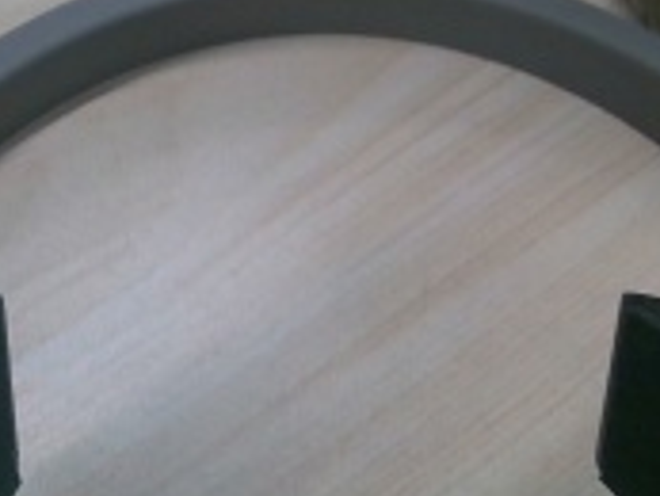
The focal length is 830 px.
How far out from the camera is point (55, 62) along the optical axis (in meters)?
0.15

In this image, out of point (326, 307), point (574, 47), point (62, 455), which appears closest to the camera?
point (62, 455)

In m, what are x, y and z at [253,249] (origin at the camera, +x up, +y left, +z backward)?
(0.000, 0.014, -0.152)

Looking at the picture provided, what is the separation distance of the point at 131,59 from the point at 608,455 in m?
0.11

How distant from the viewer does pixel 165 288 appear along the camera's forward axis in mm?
145

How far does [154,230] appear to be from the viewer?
14.9 centimetres

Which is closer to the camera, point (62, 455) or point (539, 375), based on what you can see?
point (62, 455)

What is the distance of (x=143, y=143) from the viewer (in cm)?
15.6

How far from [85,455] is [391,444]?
0.05m

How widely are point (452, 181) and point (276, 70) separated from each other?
4.1 centimetres

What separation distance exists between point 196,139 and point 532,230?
67 millimetres

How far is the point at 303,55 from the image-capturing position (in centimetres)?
17.1

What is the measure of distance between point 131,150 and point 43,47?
24mm

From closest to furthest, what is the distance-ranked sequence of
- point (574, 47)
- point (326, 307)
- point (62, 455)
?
point (62, 455)
point (326, 307)
point (574, 47)

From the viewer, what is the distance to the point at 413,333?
152 millimetres

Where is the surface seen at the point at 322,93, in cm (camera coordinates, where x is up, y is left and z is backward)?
(3.1, 0.2, -16.9)

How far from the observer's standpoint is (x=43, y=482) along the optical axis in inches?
5.00

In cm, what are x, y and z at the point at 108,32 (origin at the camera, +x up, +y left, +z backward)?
(3.9, 4.1, -15.0)

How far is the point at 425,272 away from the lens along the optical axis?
15.8 cm

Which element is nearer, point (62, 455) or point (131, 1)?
point (62, 455)

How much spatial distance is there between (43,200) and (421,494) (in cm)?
8.4

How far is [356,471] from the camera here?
14.0cm

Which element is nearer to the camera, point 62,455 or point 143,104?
point 62,455
